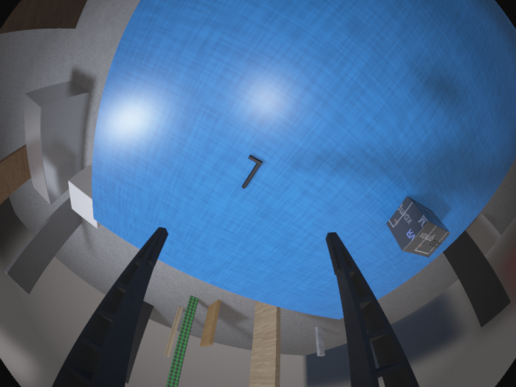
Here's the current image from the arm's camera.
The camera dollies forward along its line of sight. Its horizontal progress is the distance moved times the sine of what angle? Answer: Around 33°
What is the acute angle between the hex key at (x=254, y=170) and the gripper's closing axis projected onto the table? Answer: Around 60°
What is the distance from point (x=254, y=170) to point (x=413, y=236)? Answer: Around 191 mm
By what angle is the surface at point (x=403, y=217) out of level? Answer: Around 90°
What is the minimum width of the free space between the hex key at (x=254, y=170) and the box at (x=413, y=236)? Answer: Around 181 mm
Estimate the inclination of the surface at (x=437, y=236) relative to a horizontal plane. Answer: Around 0°
